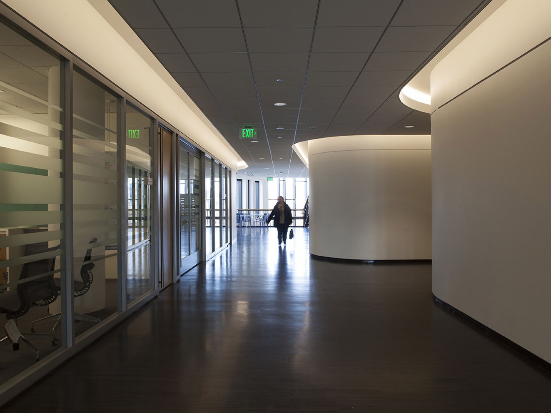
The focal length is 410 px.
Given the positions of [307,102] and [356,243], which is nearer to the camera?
[307,102]

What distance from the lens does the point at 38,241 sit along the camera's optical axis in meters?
3.23

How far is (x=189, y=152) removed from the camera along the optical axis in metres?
8.67

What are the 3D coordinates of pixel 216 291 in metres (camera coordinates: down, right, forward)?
(1.37, -0.95, 6.61)

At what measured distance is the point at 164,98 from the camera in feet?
21.5

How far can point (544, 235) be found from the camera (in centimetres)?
344

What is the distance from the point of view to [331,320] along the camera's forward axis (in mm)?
4939

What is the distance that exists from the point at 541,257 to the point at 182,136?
6.07 metres

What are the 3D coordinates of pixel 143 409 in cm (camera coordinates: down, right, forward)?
(138, -90, 279)

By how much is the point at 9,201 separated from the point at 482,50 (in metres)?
4.76

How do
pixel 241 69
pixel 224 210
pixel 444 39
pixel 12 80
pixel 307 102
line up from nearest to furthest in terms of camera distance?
pixel 12 80 → pixel 444 39 → pixel 241 69 → pixel 307 102 → pixel 224 210

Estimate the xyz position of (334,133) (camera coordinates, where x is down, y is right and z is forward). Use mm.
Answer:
(-1682, 1365, 9479)

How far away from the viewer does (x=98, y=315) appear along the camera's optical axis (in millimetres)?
4606

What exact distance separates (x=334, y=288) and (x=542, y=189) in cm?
389

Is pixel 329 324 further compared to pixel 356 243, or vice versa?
pixel 356 243

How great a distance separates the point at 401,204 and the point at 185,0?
24.1ft

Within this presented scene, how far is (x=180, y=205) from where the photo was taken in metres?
7.65

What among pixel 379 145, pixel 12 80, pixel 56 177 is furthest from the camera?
pixel 379 145

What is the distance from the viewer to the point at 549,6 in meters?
3.38

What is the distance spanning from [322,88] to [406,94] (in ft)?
5.55

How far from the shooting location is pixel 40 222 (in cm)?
324

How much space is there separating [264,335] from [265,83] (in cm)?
335
